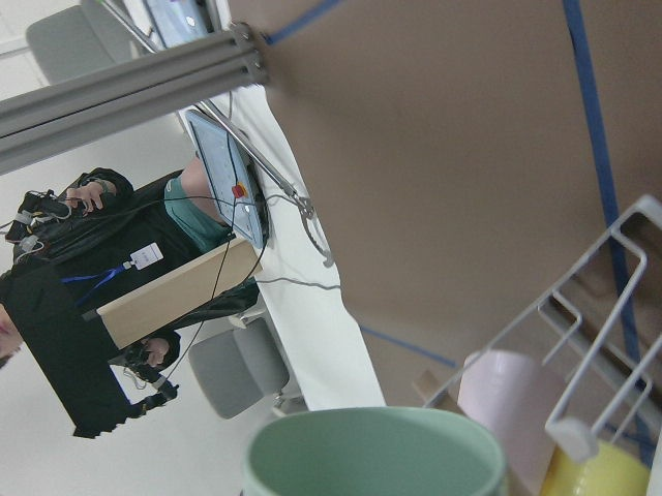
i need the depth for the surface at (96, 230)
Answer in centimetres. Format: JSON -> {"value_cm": 142.2}
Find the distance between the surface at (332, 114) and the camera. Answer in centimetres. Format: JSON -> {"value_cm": 54.2}
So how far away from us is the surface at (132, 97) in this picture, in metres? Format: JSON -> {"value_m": 0.505}
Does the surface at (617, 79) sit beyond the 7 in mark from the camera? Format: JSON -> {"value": true}
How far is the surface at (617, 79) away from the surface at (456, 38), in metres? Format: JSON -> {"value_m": 0.125}
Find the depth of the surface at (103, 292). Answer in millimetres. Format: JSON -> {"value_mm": 1429}
